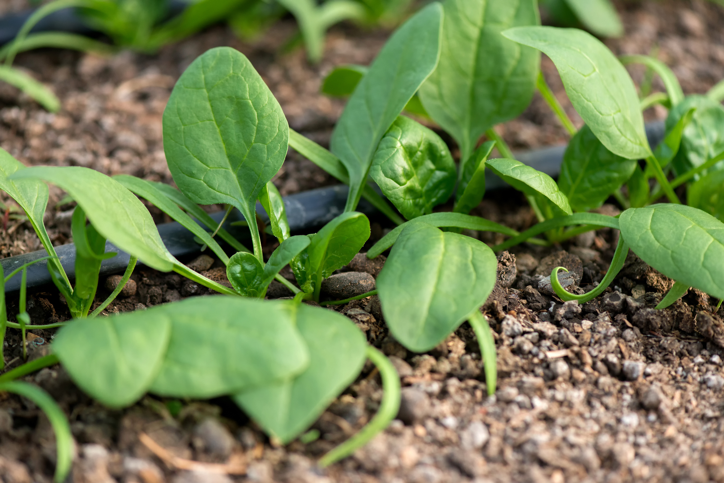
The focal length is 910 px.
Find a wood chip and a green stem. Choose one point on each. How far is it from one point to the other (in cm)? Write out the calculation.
Wood chip: at (192, 465), depth ≈ 28.5 cm
Green stem: at (378, 418), depth ≈ 28.3 cm
Difference across the image ≈ 6.0 cm
Depth difference = 28.5 - 28.3 = 0.2 cm
Straight-line distance = sqrt(difference across the image^2 + depth difference^2) = sqrt(6.0^2 + 0.2^2) = 6.0 cm
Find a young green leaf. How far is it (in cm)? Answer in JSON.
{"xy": [224, 133], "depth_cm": 36.1}
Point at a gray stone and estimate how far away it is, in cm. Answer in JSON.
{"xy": [347, 285], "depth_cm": 36.2}
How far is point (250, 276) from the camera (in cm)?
34.9
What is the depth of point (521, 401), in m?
0.31
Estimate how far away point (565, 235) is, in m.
0.40
